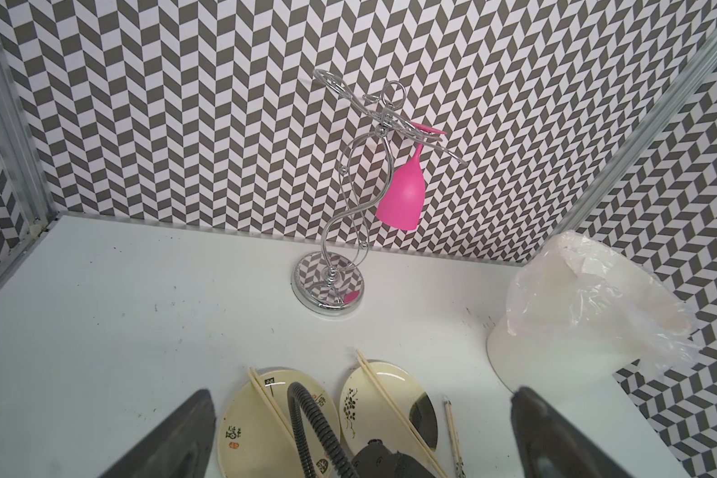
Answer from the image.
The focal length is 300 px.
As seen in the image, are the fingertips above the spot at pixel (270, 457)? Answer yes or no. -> Yes.
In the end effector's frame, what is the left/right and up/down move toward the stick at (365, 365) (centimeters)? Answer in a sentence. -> The sideways and vertical offset from the gripper's axis to the stick at (365, 365) is 3 centimeters to the right and 33 centimeters down.
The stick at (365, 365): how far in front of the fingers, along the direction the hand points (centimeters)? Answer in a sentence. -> The along-axis distance from the fingertips to the stick at (365, 365) works out to 29 centimeters.
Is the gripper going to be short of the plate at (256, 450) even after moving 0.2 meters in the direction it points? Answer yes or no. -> no
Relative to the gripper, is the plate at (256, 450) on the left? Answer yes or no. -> yes
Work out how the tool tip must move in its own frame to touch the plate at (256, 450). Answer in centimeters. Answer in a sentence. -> Using the gripper's own axes, the move from the fingertips to the plate at (256, 450) is 12 centimeters to the left, 31 centimeters down and 16 centimeters forward.
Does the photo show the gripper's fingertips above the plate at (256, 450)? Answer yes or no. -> Yes.
